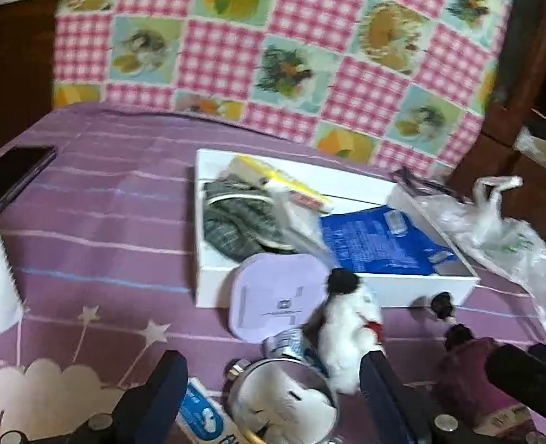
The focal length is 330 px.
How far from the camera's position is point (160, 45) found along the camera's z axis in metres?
0.46

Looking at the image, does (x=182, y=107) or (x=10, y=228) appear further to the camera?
(x=182, y=107)

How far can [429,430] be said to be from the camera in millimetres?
64

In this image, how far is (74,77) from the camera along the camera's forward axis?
46.3 centimetres

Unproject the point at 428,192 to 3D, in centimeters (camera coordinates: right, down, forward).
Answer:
(27.8, -6.0, 55.3)

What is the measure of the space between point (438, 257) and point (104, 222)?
12.41 inches

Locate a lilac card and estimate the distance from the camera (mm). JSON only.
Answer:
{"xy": [271, 296], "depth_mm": 198}

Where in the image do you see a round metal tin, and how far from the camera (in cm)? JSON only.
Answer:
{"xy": [287, 407], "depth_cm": 15.7}

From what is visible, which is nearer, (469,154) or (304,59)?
(304,59)

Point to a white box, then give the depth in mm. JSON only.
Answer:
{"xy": [211, 280], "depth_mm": 213}

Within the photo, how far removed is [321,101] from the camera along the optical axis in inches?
20.75

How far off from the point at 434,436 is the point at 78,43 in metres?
0.63

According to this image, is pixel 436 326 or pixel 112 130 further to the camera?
pixel 112 130

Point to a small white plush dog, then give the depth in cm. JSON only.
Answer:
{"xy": [346, 334], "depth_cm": 17.4}

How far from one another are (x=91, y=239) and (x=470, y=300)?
1.281ft

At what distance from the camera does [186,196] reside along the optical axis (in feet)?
1.12

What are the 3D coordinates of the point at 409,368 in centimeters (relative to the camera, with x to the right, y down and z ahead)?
(10.5, 10.9, 22.0)

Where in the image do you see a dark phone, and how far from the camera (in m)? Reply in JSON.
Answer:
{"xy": [16, 172], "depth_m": 0.288}

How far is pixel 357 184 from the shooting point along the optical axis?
422 mm

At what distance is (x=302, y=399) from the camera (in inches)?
6.39

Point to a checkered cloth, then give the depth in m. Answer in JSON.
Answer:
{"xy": [292, 14], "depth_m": 0.435}

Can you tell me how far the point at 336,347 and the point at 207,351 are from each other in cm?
8.2

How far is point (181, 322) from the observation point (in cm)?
21.0
